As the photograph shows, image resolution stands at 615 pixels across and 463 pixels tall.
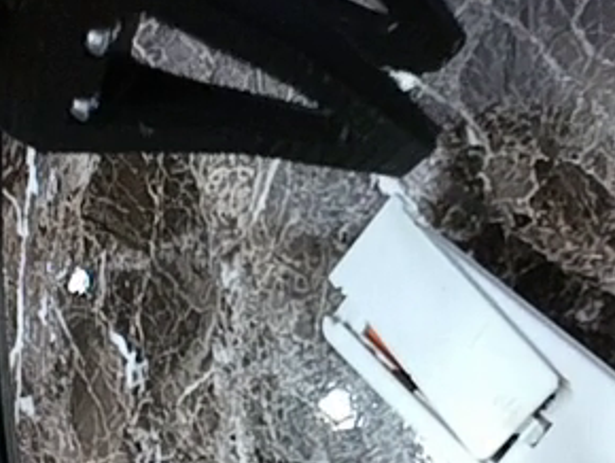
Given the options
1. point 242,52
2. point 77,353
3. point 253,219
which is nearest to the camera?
point 242,52

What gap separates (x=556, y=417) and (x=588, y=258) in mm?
42

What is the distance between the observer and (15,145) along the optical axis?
1.223 ft

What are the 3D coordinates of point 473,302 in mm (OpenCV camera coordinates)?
(34, 15, 147)

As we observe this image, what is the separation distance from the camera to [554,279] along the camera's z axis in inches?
6.33

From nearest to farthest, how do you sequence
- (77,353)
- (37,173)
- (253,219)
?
(253,219) → (77,353) → (37,173)

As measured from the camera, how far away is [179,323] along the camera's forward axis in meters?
0.240

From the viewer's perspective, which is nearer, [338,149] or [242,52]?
[242,52]

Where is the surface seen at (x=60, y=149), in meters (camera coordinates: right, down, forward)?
(-0.050, -0.016, 0.140)

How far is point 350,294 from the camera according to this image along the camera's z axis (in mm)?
171

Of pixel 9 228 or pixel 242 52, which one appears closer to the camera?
pixel 242 52

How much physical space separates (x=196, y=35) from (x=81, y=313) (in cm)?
19.6

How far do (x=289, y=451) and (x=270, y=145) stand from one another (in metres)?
0.095

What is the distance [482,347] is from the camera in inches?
5.62

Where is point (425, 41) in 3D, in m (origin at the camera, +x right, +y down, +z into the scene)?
(0.024, -0.040, 0.148)

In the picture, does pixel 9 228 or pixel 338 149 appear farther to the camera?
pixel 9 228

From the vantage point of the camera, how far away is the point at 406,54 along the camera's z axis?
0.500 ft

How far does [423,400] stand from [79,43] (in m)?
0.098

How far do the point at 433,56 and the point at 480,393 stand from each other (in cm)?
7.1

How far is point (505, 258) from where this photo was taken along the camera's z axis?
6.71 inches

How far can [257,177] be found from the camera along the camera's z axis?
0.236m

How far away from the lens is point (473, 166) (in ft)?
0.602

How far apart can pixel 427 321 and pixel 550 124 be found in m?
0.061
